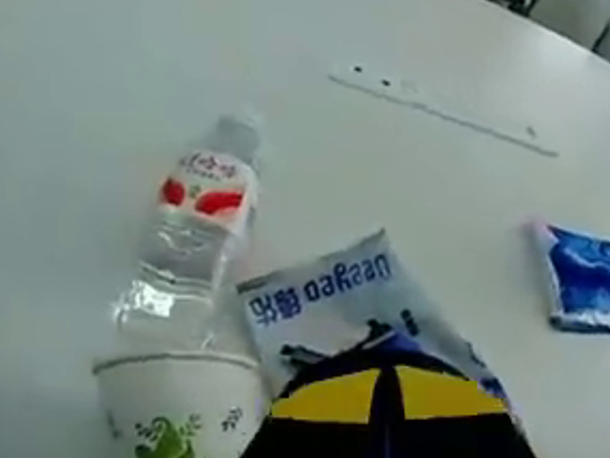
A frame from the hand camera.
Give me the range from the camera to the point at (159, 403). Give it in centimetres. 15.2 cm
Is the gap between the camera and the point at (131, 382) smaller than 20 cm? yep
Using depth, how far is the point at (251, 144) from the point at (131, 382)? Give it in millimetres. 182 mm
